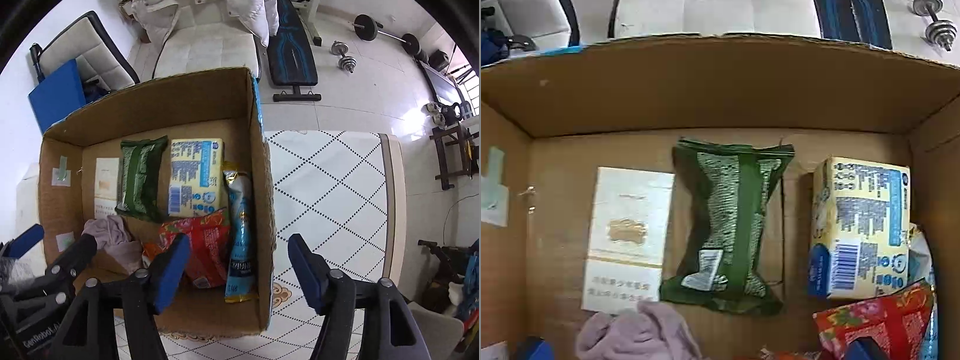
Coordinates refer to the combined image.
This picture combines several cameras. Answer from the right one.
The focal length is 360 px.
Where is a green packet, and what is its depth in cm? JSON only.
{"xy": [731, 222], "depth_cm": 21.3}
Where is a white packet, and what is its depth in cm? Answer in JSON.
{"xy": [628, 240], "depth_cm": 24.1}
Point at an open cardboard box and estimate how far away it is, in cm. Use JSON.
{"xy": [725, 87], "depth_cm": 20.9}
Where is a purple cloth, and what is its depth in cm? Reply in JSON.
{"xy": [654, 358], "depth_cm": 19.4}
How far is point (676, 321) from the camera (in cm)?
22.6
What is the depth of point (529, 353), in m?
0.10
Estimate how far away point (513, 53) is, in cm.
61.4
